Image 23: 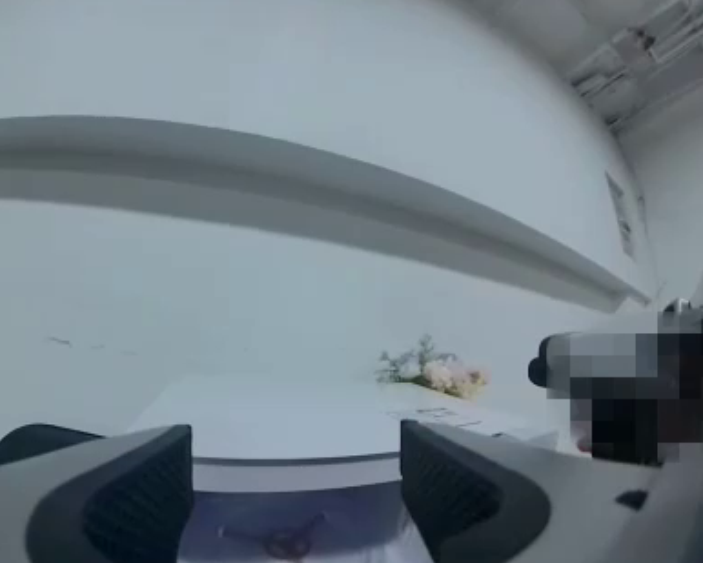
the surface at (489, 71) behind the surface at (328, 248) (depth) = 0.314m.
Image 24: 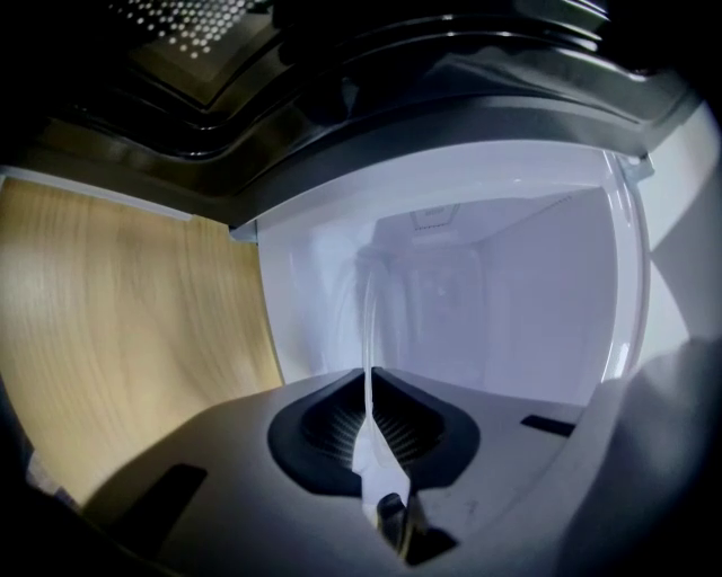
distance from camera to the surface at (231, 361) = 0.090m.
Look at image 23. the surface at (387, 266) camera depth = 0.793m.
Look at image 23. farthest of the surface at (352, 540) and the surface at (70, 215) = The surface at (70, 215).
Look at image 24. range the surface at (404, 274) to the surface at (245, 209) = 0.287m.
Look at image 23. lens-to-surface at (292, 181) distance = 0.699m.
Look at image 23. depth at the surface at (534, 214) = 0.910m.
